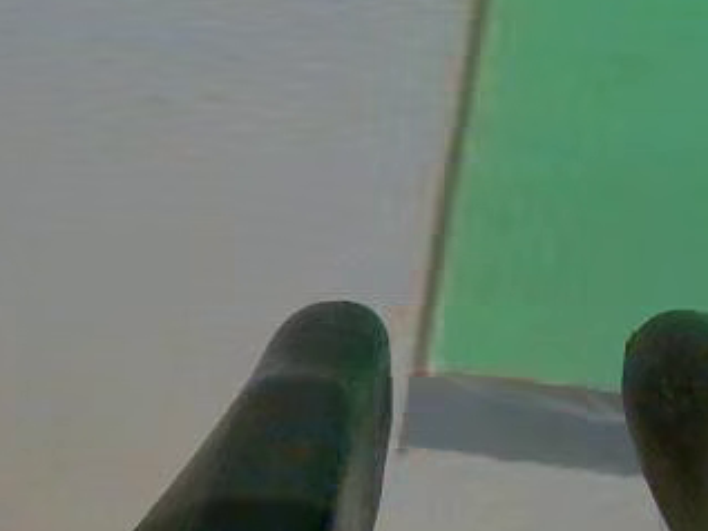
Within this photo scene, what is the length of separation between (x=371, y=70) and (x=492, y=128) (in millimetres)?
29

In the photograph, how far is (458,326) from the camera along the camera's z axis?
9.45 inches

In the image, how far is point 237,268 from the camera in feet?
0.80

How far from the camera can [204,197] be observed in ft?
0.75

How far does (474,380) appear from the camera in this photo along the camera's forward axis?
0.843 ft

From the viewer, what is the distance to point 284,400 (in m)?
0.07

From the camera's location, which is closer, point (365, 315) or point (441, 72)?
point (365, 315)

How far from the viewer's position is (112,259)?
0.25 m

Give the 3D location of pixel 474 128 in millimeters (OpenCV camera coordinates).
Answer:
(27, -31, 203)

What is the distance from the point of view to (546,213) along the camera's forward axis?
0.685 ft

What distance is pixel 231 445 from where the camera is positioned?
0.233 ft

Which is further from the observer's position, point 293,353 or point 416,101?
point 416,101

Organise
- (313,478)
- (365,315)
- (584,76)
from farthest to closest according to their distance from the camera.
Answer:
(584,76) → (365,315) → (313,478)

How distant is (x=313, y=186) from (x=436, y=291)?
0.139 feet

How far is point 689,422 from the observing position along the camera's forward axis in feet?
0.26

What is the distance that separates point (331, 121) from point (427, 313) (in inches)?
2.38

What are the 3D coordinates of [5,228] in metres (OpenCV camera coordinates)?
(-0.088, -0.009, 0.242)

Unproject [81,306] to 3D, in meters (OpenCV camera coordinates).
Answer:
(-0.074, 0.011, 0.258)

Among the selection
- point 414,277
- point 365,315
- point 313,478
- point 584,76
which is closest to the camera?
point 313,478

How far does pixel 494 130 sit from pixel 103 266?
111 mm

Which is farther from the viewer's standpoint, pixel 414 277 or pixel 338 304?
pixel 414 277

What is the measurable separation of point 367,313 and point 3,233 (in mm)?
175

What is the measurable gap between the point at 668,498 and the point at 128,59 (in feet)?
0.52
